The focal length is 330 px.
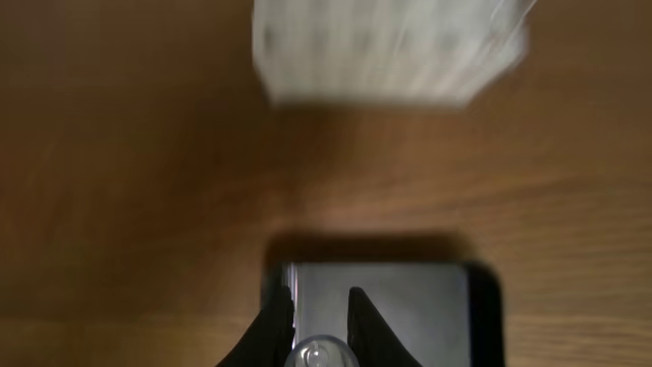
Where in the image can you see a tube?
(312, 354)

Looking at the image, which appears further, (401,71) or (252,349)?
(401,71)

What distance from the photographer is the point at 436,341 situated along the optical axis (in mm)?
280

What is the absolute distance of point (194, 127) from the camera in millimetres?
308

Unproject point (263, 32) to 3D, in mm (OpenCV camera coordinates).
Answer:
(-39, -105, 225)

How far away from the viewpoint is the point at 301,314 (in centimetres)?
28.4

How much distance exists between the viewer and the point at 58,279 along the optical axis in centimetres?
29.9

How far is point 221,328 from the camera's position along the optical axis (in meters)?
0.289

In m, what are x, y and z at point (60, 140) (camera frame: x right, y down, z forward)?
(-0.247, -0.043, 0.312)

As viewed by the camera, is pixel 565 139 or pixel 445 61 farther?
pixel 565 139

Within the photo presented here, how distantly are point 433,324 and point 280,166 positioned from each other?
0.631 feet

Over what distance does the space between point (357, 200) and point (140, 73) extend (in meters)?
0.240

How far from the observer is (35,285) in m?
0.299

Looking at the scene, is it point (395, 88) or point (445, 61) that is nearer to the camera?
point (445, 61)

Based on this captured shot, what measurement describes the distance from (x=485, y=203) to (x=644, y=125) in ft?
0.529

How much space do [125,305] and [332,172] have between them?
221 mm

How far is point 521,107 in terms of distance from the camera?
0.301 m

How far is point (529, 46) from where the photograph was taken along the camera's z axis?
0.307 metres
